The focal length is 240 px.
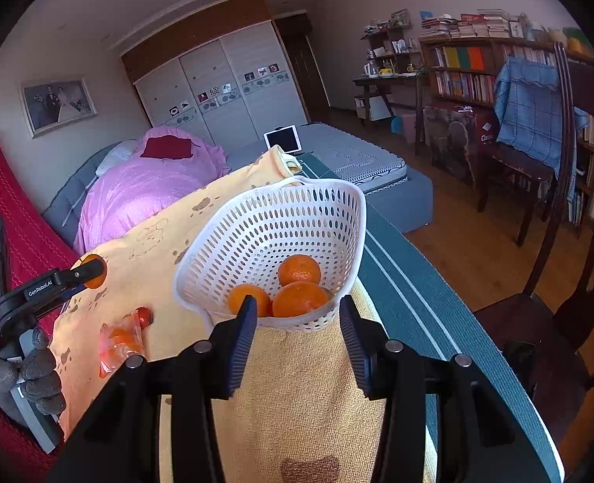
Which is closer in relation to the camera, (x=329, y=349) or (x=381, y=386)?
(x=381, y=386)

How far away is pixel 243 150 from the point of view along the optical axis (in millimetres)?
2347

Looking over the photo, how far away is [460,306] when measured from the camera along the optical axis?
172mm

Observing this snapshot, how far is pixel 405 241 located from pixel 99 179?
6.013ft

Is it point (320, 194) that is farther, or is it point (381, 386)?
point (320, 194)

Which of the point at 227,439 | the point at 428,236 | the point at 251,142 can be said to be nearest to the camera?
the point at 227,439

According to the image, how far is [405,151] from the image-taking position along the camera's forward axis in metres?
2.073

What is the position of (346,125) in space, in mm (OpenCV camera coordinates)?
(776, -1826, 3397)

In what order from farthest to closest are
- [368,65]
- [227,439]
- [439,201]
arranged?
[368,65], [439,201], [227,439]

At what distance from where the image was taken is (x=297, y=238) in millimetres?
288

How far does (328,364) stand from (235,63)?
3.943m

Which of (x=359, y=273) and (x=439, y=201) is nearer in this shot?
(x=359, y=273)

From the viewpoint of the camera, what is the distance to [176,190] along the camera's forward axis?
107.5cm

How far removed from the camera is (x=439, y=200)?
4.461ft

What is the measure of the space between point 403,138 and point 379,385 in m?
2.842

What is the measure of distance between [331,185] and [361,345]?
0.191 metres

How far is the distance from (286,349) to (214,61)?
396.2cm

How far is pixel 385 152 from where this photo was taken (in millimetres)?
1247

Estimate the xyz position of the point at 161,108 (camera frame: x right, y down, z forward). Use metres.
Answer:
(-2.146, -2.104, 2.891)

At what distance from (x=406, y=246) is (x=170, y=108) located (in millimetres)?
4013

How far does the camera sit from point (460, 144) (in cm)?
128.7

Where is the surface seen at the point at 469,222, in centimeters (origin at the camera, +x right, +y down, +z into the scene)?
(100.5, -10.9, 111.7)

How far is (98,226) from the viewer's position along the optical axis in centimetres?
105.8
